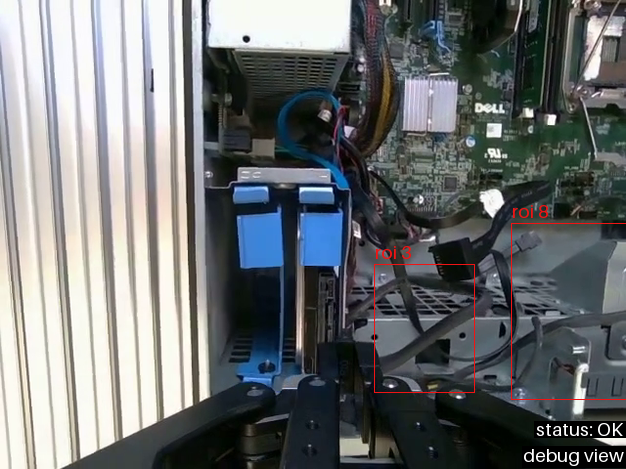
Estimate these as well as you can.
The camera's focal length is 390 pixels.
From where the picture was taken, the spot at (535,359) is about 235 mm away.
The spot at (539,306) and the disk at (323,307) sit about 186 mm from each other.
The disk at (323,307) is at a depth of 199 mm.
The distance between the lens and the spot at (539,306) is 286 mm.
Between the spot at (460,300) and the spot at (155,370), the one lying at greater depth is the spot at (155,370).
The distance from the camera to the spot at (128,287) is 345 mm.
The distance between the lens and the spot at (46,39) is 313 mm.
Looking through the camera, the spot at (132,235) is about 339 mm away.
